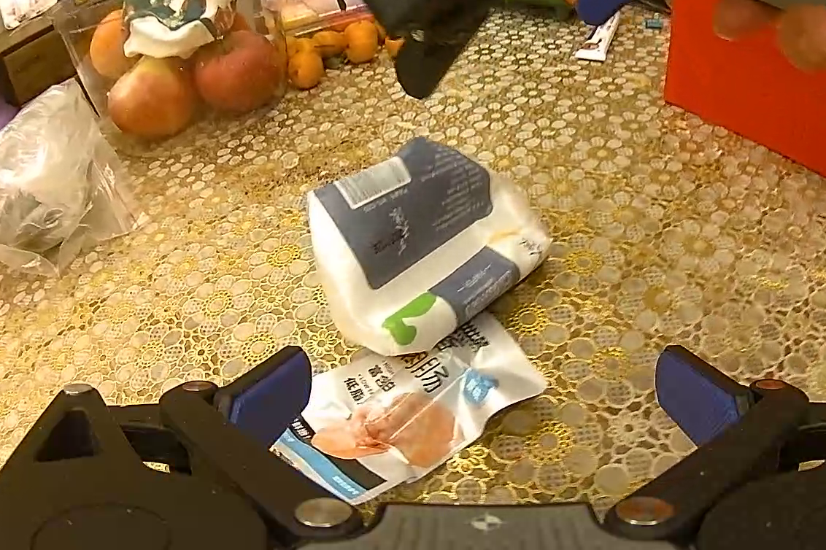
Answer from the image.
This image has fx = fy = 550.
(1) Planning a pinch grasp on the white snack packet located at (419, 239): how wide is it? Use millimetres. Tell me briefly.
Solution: Roughly 76 mm.
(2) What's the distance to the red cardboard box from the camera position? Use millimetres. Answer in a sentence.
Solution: It's about 363 mm away.
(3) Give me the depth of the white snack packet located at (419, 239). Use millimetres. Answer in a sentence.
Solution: It's roughly 235 mm from the lens.
